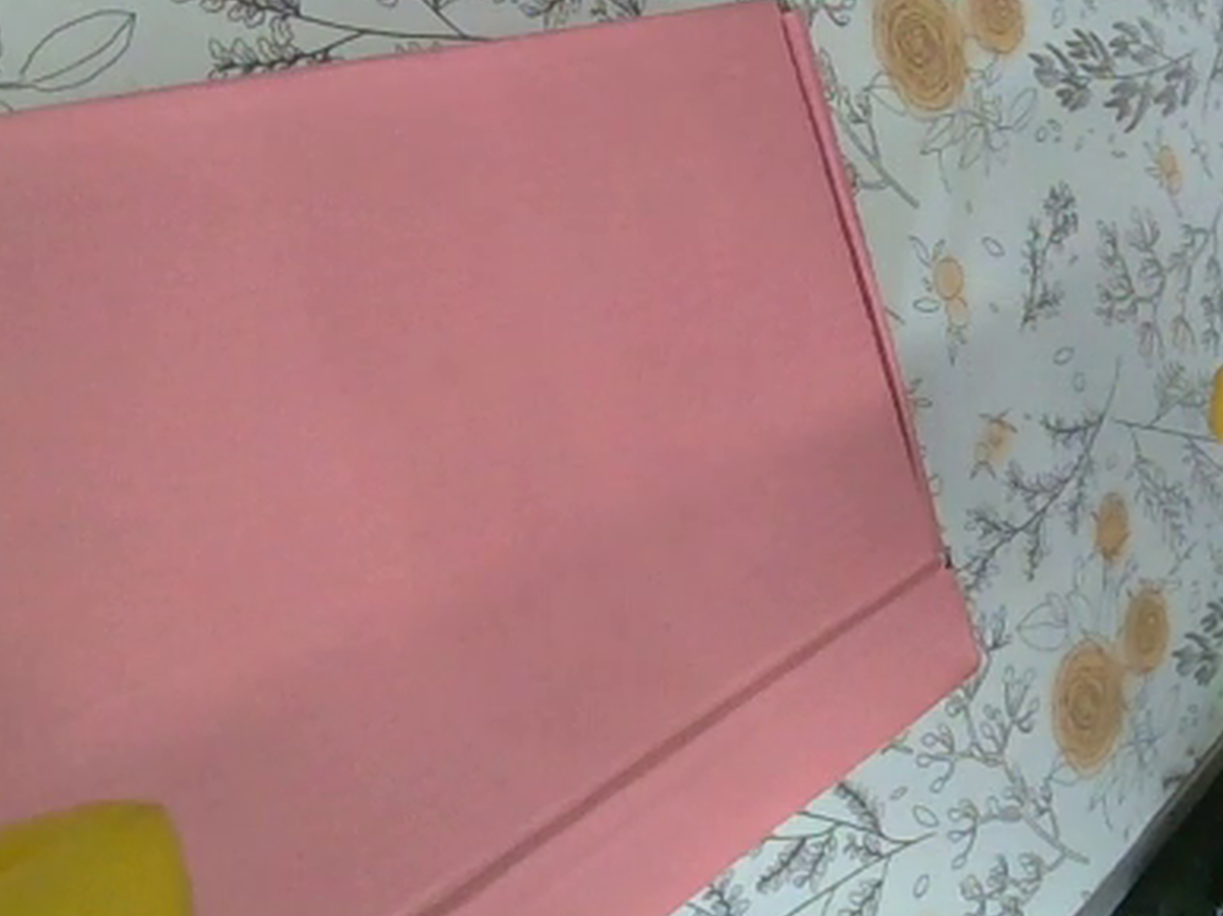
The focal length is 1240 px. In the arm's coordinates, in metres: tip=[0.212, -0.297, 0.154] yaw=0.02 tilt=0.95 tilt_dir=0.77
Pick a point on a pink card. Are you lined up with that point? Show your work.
Pink card: pixel (371, 465)
Where the gripper would land if it went straight down: (235, 726)
Offset right in the picture: about 0.019 m
Offset up in the picture: about 0.037 m
Picture right, in the arm's axes = (cos(yaw), sin(yaw)) = (cos(0.02), sin(0.02)) = (1.000, 0.020)
Picture up, in the arm's axes = (-sin(yaw), cos(yaw)) = (-0.020, 1.000)
Move = offset right * picture right + offset up * picture up = 0.019 * (1.000, 0.020) + 0.037 * (-0.020, 1.000) = (0.018, 0.037) m
New position = tip + move = (0.212, -0.297) + (0.018, 0.037) = (0.230, -0.260) m
Distance to move = sqrt(0.018^2 + 0.037^2) = 0.041 m
Lined up (within 0.02 m)? 0.041 >= 0.02, so no
